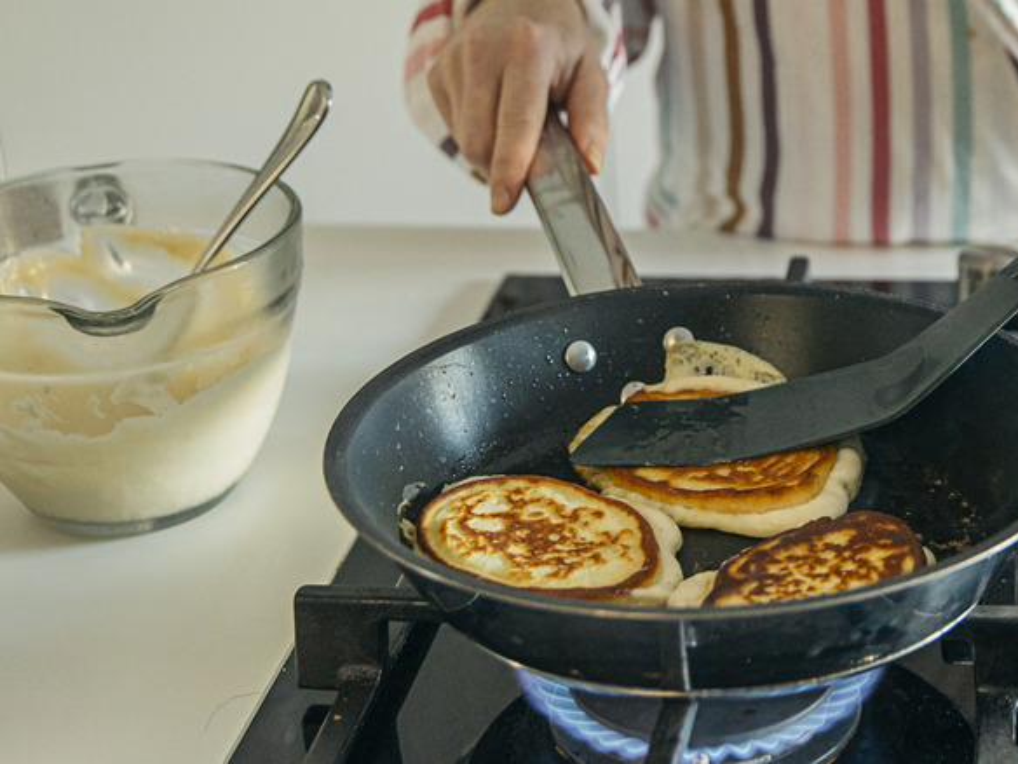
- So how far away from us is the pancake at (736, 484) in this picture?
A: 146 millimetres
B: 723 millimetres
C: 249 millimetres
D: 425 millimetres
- B
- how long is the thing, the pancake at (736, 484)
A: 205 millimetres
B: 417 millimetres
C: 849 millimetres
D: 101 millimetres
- D
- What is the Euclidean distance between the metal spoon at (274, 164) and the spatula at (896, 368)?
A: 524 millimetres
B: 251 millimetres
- B
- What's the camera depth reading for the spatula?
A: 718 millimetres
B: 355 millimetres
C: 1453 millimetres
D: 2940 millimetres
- A
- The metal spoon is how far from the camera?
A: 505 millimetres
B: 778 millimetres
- B
